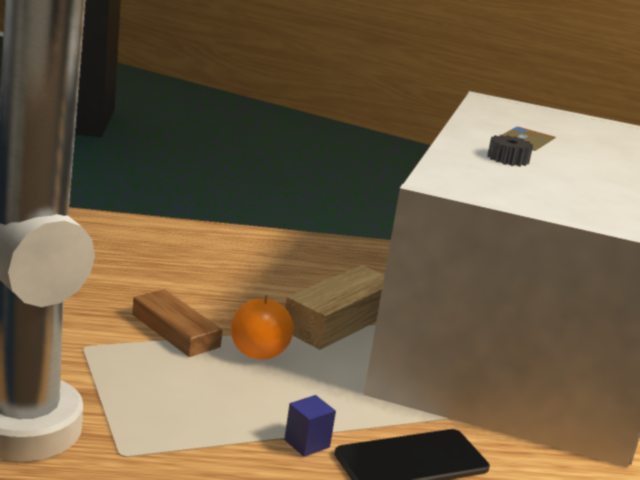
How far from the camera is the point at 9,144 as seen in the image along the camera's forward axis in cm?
83.6

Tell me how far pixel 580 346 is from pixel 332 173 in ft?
9.995

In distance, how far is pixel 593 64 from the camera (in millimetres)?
4168

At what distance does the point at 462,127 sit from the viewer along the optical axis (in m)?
1.264

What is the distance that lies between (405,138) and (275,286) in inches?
132.13

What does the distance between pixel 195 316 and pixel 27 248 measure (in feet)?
1.169

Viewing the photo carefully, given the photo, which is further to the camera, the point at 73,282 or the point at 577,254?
the point at 577,254

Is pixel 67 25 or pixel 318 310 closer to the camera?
pixel 67 25

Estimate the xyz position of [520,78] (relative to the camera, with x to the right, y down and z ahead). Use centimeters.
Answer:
(86.2, -69.5, 431.5)

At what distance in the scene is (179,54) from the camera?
5.007m

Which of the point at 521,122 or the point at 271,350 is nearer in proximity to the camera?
the point at 271,350

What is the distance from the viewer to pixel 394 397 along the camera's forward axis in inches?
43.62

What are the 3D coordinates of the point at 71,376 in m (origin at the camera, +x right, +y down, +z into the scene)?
(-0.267, 0.146, 1.076)

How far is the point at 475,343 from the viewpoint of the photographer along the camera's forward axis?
1.058 metres

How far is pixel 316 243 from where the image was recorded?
1496 millimetres

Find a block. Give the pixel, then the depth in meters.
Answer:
[177,322], 1.159 meters

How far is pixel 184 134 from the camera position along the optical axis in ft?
13.920

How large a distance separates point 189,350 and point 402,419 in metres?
0.252

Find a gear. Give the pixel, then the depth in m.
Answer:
(510, 150), 1.139 m
